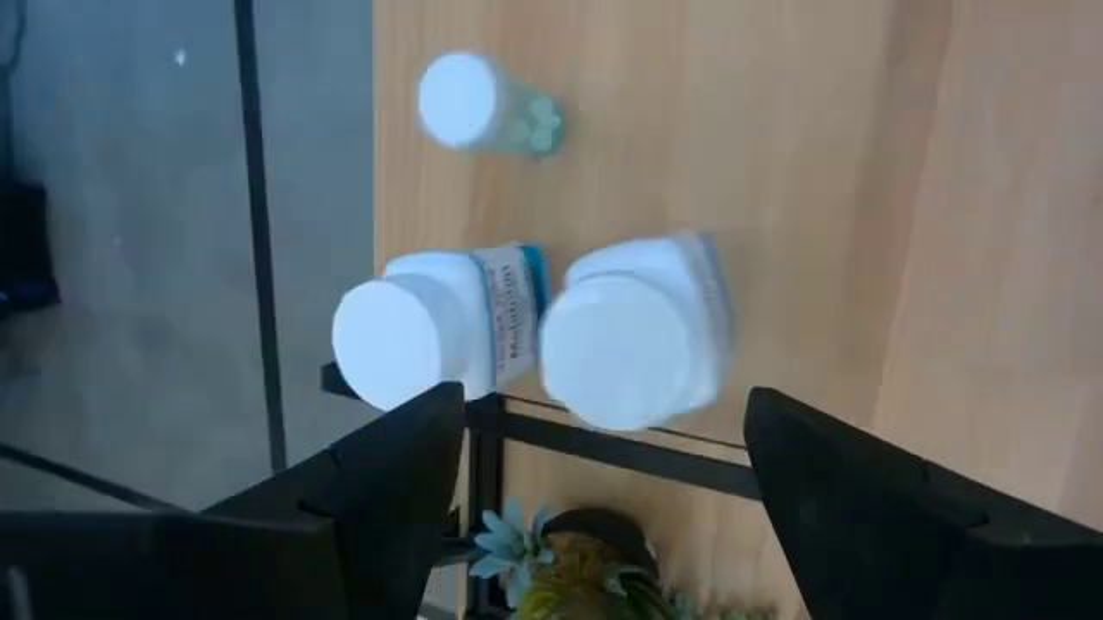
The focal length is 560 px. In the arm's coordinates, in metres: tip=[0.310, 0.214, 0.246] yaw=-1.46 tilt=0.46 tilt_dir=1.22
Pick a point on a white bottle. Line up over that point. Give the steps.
White bottle: pixel (638, 333)
Where the gripper would land: (643, 380)
Error right in the image: about -0.002 m
Error up in the image: about 0.011 m
Image right, in the arm's axes = (cos(yaw), sin(yaw)) = (cos(-1.46), sin(-1.46)) = (0.111, -0.994)
Image up, in the arm's axes = (-sin(yaw), cos(yaw)) = (0.994, 0.111)
Move = error right * image right + error up * image up = -0.002 * (0.111, -0.994) + 0.011 * (0.994, 0.111) = (0.011, 0.003) m
Goal = tip + move = (0.310, 0.214) + (0.011, 0.003) = (0.321, 0.217) m
Length of the move = sqrt(0.011^2 + 0.003^2) = 0.011 m
Lined up already (within 0.02 m)? 0.011 < 0.02, so yes
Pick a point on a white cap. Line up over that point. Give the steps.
White cap: pixel (400, 343)
Where the gripper would land: (643, 380)
Error right in the image: about -0.069 m
Error up in the image: about 0.004 m
Image right, in the arm's axes = (cos(yaw), sin(yaw)) = (cos(-1.46), sin(-1.46)) = (0.111, -0.994)
Image up, in the arm's axes = (-sin(yaw), cos(yaw)) = (0.994, 0.111)
Move = error right * image right + error up * image up = -0.069 * (0.111, -0.994) + 0.004 * (0.994, 0.111) = (-0.004, 0.069) m
Goal = tip + move = (0.310, 0.214) + (-0.004, 0.069) = (0.306, 0.283) m
Length of the move = sqrt((-0.004)^2 + 0.069^2) = 0.069 m
Lined up already (within 0.02 m)? 0.069 >= 0.02, so no
